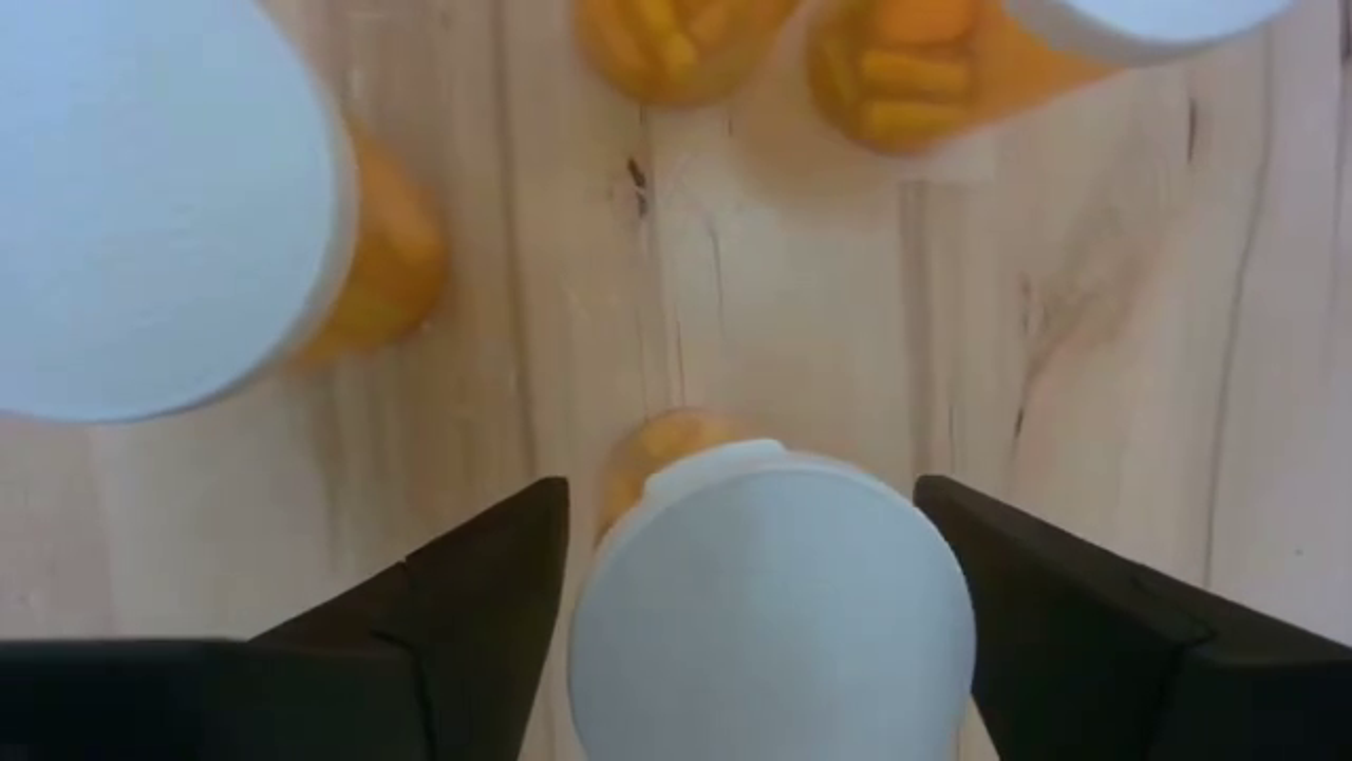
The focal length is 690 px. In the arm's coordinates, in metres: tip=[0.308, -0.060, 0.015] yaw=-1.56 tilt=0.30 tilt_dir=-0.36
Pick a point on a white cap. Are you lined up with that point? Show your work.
White cap: pixel (772, 645)
Where the gripper would land: (743, 499)
Error right in the picture: about -0.004 m
Error up in the picture: about -0.007 m
Picture right, in the arm's axes = (cos(yaw), sin(yaw)) = (cos(-1.56), sin(-1.56)) = (0.011, -1.000)
Picture up, in the arm's axes = (-sin(yaw), cos(yaw)) = (1.000, 0.011)
Move = error right * picture right + error up * picture up = -0.004 * (0.011, -1.000) + (-0.007) * (1.000, 0.011) = (-0.007, 0.004) m
New position = tip + move = (0.308, -0.060) + (-0.007, 0.004) = (0.301, -0.056) m
Length of the move = sqrt((-0.007)^2 + 0.004^2) = 0.008 m
Lined up (within 0.02 m)? 0.008 < 0.02, so yes
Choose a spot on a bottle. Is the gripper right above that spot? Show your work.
Bottle: pixel (672, 49)
Where the gripper would land: (743, 499)
Error right in the picture: about -0.010 m
Error up in the picture: about 0.074 m
Picture right, in the arm's axes = (cos(yaw), sin(yaw)) = (cos(-1.56), sin(-1.56)) = (0.011, -1.000)
Picture up, in the arm's axes = (-sin(yaw), cos(yaw)) = (1.000, 0.011)
Move = error right * picture right + error up * picture up = -0.010 * (0.011, -1.000) + 0.074 * (1.000, 0.011) = (0.074, 0.011) m
New position = tip + move = (0.308, -0.060) + (0.074, 0.011) = (0.382, -0.049) m
Length of the move = sqrt(0.074^2 + 0.011^2) = 0.075 m
Lined up (within 0.02 m)? 0.075 >= 0.02, so no
